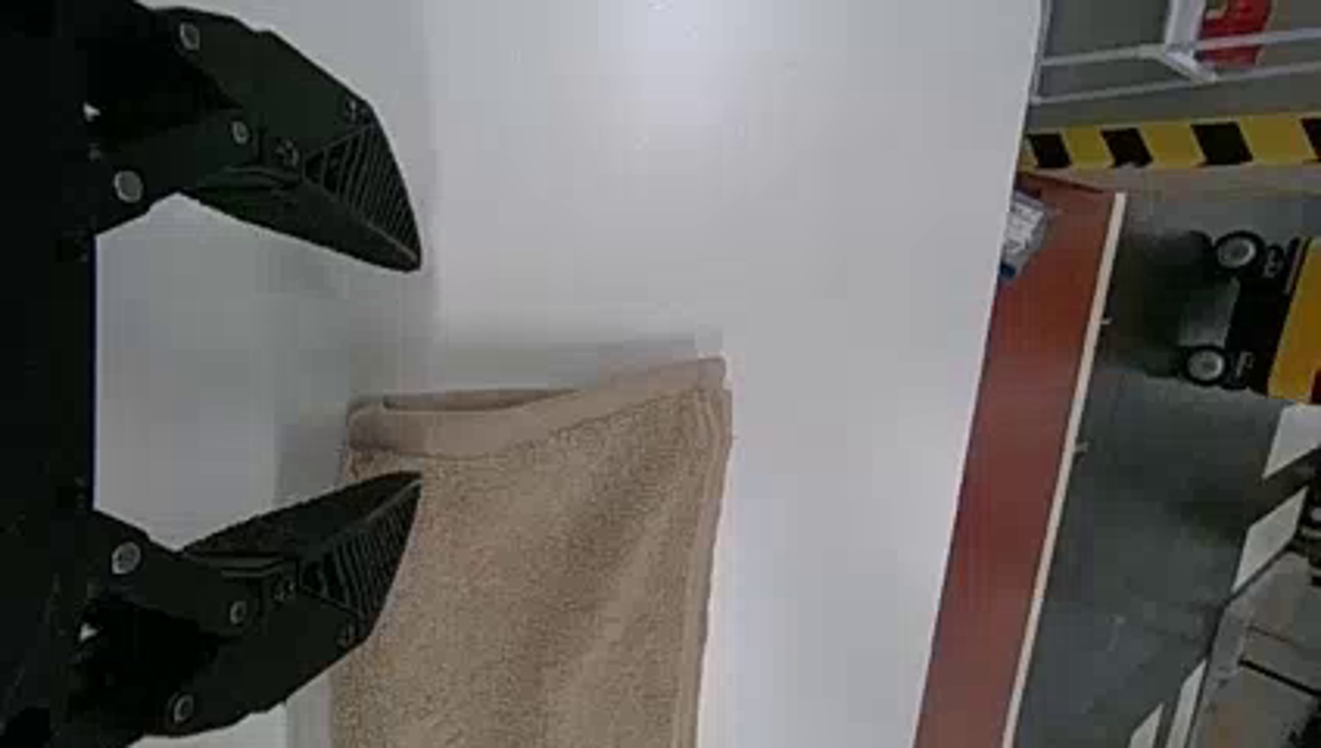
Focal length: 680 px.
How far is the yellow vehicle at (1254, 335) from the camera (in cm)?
310.9
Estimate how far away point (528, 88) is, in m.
0.243
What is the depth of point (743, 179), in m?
0.307
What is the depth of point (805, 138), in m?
0.323
